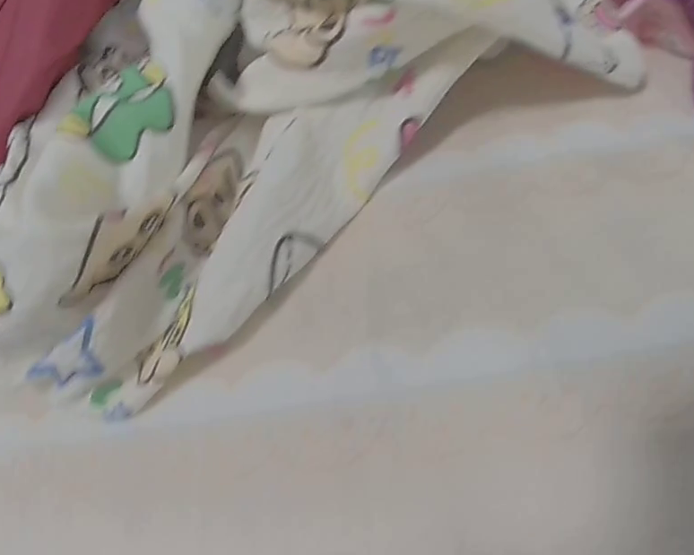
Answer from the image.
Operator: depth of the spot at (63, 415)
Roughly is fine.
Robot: approximately 15cm
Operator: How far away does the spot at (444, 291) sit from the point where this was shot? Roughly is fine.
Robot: approximately 14cm
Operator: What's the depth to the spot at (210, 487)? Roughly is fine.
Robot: approximately 12cm
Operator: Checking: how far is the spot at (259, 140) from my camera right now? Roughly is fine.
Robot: approximately 18cm
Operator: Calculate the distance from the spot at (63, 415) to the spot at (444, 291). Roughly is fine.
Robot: approximately 14cm
